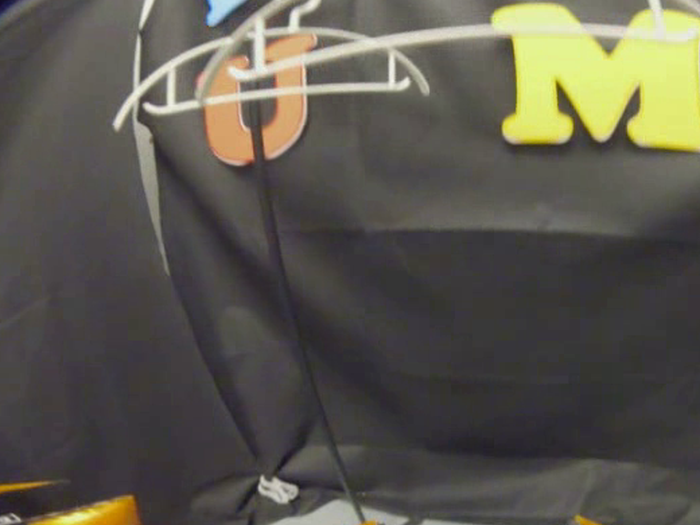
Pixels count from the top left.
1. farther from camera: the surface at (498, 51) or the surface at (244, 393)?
the surface at (244, 393)
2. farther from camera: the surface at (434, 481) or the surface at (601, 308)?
the surface at (434, 481)
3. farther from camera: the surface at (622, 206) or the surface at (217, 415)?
the surface at (217, 415)
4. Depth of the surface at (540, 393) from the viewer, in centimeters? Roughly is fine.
75 centimetres
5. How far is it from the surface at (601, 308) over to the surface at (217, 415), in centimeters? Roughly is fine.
99 centimetres
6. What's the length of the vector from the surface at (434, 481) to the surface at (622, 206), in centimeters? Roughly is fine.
83 centimetres
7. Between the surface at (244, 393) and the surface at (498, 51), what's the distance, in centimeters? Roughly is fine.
105 centimetres
